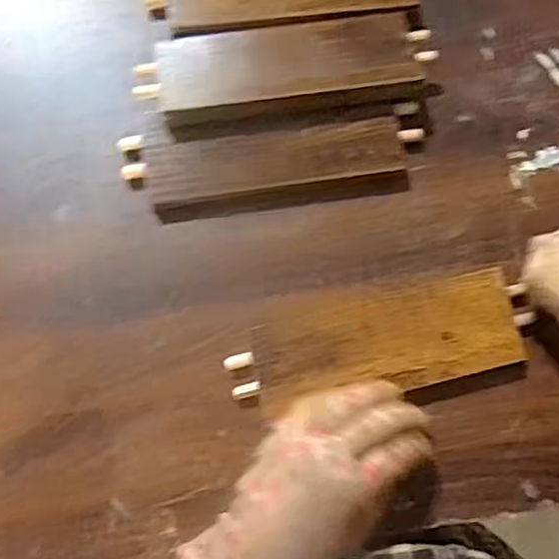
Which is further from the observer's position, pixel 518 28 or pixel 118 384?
pixel 518 28

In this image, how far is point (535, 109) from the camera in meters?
0.481

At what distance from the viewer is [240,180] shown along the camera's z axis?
455 mm

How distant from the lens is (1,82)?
463mm

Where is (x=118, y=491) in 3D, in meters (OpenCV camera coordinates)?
(-0.106, 0.139, 0.421)

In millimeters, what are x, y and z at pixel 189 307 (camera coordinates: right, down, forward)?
(-61, 19, 439)

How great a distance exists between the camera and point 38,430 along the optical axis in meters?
0.426

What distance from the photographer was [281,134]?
45.2cm

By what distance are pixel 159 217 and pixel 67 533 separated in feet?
0.713

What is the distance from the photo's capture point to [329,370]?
1.395 ft

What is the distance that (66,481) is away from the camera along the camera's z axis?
420 mm

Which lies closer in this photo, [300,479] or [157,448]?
[300,479]

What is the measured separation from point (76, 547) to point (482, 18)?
0.466 metres

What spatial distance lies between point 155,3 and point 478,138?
0.819 ft

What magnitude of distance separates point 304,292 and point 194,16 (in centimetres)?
21.2

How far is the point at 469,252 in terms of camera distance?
1.503 feet

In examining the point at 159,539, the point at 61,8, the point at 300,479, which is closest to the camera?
the point at 300,479

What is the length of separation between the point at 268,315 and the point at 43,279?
0.155 meters

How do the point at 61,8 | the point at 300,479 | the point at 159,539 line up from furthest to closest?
1. the point at 61,8
2. the point at 159,539
3. the point at 300,479

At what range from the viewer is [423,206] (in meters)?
0.462

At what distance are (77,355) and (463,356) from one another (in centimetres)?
25.7

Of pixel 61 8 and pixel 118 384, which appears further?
pixel 61 8

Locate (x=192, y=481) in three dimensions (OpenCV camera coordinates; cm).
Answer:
(-5.7, 13.3, 42.2)
